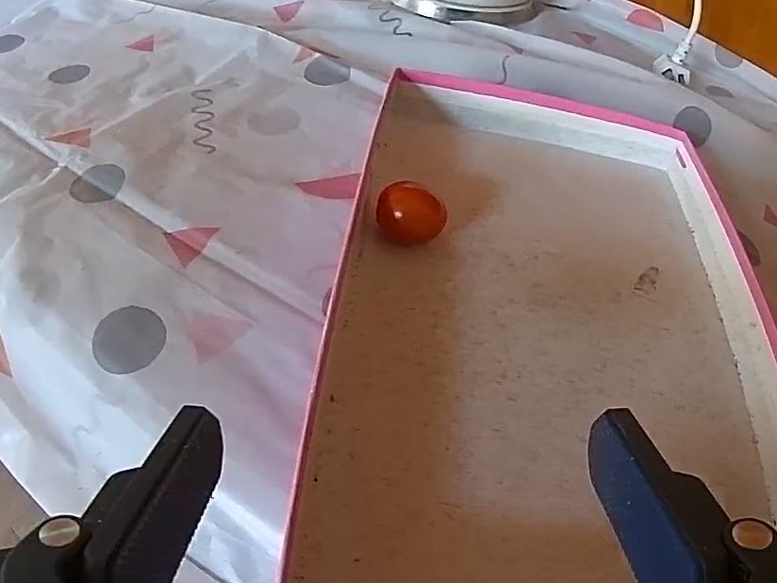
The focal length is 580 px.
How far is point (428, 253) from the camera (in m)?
0.261
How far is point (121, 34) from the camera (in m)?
0.392
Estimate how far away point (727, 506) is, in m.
0.187
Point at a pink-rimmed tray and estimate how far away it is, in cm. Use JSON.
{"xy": [588, 277], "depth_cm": 26.6}
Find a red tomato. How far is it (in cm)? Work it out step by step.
Position in the image: (410, 214)
Edge pixels: (383, 188), (433, 238)
Span in the image = √((433 − 383)² + (238 − 188)²) = 71 px
Physical span ≈ 3.0 cm
Depth = focal length × physical span ÷ span in the image = 580 × 3.0 ÷ 71 = 24.5 cm
